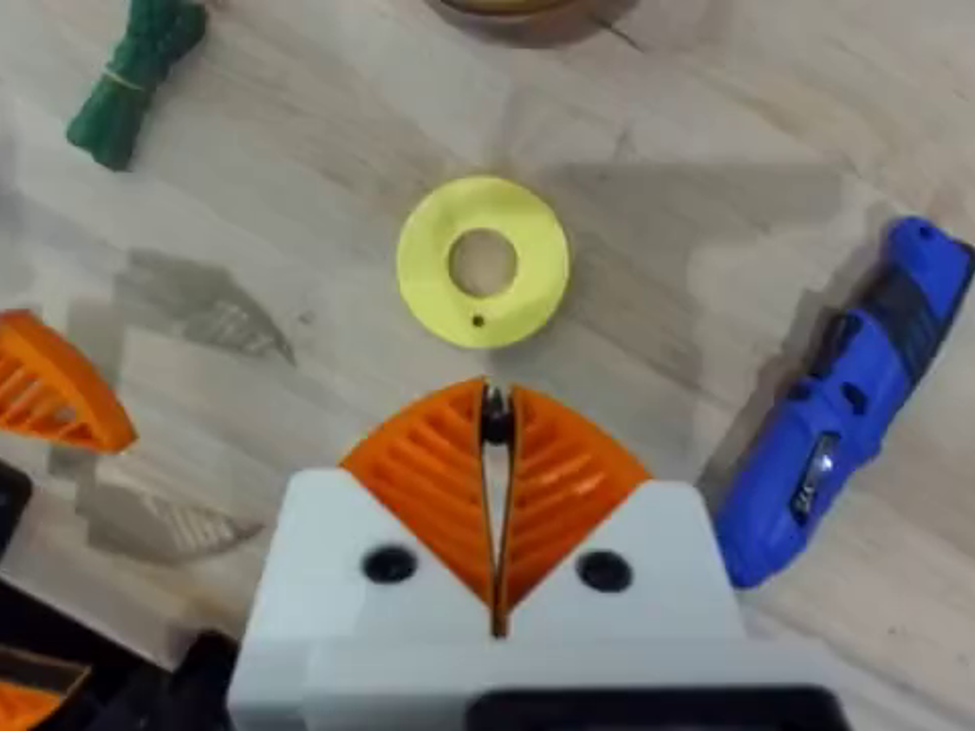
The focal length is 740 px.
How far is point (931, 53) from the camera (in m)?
0.362
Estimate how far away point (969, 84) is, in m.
0.364
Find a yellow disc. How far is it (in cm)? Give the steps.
Location: (482, 258)
Endpoints: (482, 177), (482, 348)
Apparent size = 348 - 177 = 171 px
Real size ≈ 8.7 cm
Depth = focal length · real size / apparent size = 740 · 8.7 / 171 = 37.6 cm
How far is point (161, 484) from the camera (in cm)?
43.4
